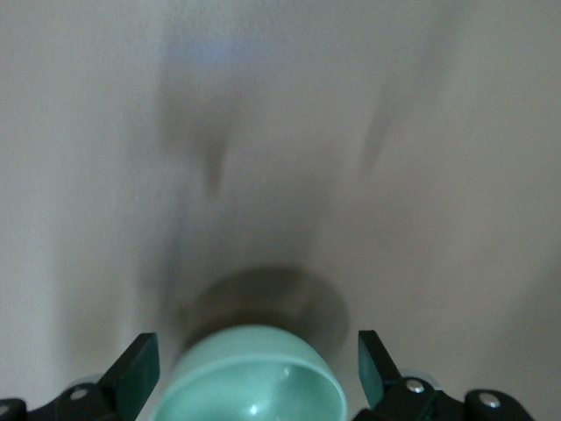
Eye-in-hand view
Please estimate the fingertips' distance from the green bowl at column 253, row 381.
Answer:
Distance is 118mm.
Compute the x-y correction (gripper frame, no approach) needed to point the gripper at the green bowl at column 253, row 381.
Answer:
The gripper should go 10mm left and 80mm down.
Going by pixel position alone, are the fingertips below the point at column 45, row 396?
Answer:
No.
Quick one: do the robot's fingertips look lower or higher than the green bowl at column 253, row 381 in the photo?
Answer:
The robot's fingertips are higher in the photo.
